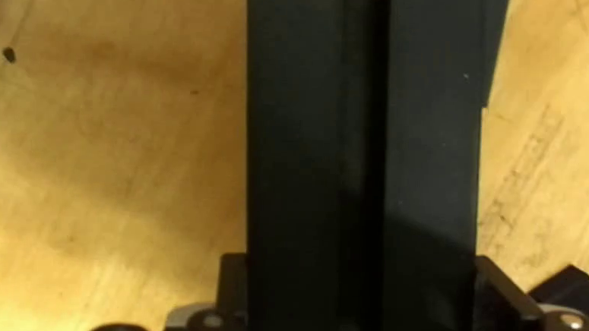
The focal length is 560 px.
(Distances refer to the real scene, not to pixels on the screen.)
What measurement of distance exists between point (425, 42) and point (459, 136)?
2.6cm

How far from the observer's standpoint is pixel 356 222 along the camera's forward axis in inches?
6.31

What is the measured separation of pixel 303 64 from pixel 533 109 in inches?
6.84

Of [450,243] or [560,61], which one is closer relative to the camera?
[450,243]

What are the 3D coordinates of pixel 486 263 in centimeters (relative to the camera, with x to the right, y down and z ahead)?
(5.3, 2.8, 15.7)

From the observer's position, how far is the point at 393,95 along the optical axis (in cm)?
15.1

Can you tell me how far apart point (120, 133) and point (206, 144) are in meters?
0.04

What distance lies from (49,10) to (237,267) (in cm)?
15.9

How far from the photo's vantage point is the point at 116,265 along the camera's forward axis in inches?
10.35

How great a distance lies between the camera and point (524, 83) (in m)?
0.28

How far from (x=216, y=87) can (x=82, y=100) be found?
60 mm

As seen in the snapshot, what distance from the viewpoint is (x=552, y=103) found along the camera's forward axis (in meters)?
0.28

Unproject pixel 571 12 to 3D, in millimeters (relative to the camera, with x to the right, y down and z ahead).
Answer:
(128, -70, 276)

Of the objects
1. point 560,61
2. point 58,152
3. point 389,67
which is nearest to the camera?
point 389,67

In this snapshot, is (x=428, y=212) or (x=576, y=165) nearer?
(x=428, y=212)

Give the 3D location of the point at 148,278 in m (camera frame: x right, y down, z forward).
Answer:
(-0.072, 0.056, 0.267)

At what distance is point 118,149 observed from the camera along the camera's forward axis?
0.25 m

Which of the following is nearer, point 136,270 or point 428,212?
point 428,212

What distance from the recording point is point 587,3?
27.7cm

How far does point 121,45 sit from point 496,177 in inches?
7.50

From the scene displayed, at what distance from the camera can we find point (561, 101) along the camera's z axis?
0.931 ft

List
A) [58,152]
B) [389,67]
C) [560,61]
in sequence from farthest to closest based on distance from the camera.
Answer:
[560,61]
[58,152]
[389,67]

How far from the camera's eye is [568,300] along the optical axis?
0.953 ft
